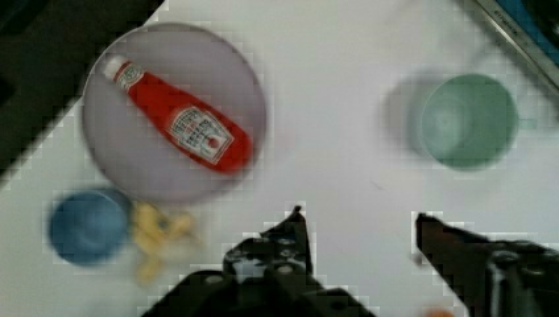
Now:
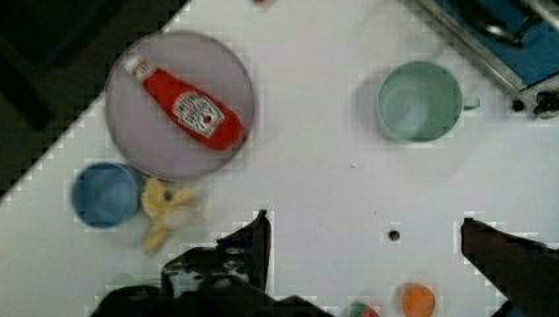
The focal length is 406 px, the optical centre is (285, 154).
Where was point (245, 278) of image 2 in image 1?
on the gripper
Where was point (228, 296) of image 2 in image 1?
on the gripper
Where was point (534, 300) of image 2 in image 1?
on the gripper
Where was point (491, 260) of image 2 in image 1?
on the gripper
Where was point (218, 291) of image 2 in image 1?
on the gripper
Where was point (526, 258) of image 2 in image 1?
on the gripper
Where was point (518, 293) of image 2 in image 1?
on the gripper
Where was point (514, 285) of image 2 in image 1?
on the gripper
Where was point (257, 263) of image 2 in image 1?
on the gripper
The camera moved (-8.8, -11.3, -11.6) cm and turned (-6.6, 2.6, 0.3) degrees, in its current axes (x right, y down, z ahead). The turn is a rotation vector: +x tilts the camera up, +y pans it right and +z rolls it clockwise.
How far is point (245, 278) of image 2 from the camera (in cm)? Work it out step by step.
Match in image 1: it moves with the camera, so can't triangulate
Depth: about 10.6 cm
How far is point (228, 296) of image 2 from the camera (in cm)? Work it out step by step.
Match in image 1: it moves with the camera, so can't triangulate
Depth: about 9.6 cm
